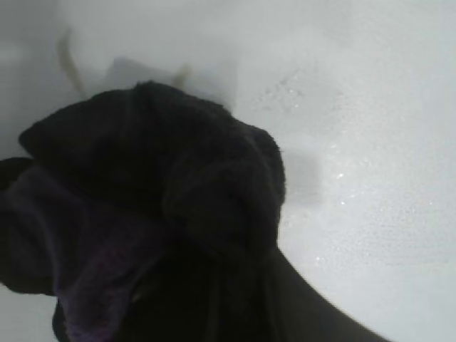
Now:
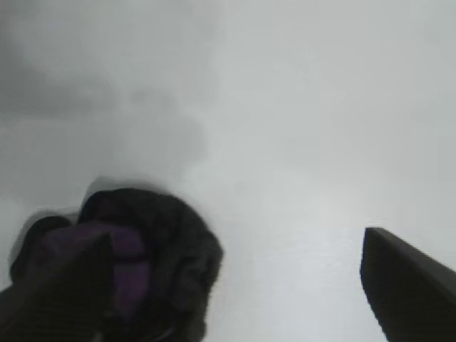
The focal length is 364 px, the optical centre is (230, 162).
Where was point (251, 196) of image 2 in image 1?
[337, 110]
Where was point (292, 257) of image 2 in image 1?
[393, 217]
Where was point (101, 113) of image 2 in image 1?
out of view
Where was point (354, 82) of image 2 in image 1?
out of view
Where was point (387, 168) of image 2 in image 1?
out of view
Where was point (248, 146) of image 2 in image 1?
[342, 17]
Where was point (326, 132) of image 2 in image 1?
out of view
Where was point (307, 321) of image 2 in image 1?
[402, 315]
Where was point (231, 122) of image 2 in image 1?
out of view
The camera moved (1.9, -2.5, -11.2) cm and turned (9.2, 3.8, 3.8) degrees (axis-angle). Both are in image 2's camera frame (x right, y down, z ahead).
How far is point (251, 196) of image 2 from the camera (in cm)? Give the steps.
Match in image 1: (337, 110)
Lens distortion: small
Corrected for the turn = (337, 110) rotated by (-9.2, -3.8, -3.8) degrees = (309, 163)
Disparity in x = 309 - 251 = 58 px
Pixels from centre = 309 - 230 = 79 px
Depth = (focal length * move right - pixels from centre * move ahead) / disparity = (364 * 1.9 - 79 * (-11.2)) / 58 = (691.6 - (-884.8)) / 58 = 1576.4 / 58 = 27.2 cm
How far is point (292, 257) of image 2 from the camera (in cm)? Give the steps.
Match in image 1: (393, 217)
Lens distortion: small
Corrected for the turn = (393, 217) rotated by (-9.2, -3.8, -3.8) degrees = (375, 266)
Disparity in x = 375 - 292 = 83 px
Pixels from centre = 375 - 230 = 145 px
Depth = (focal length * move right - pixels from centre * move ahead) / disparity = (364 * 1.9 - 145 * (-11.2)) / 83 = (691.6 - (-1624)) / 83 = 2315.6 / 83 = 27.9 cm
